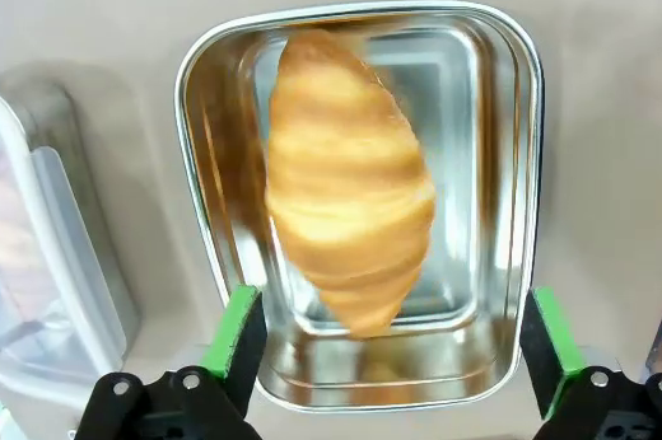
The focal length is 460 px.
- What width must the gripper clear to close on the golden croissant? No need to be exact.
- 7 centimeters.
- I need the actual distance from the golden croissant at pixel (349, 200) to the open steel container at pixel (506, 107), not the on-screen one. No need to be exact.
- 7 centimeters.
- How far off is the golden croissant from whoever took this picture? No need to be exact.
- 17 centimeters.
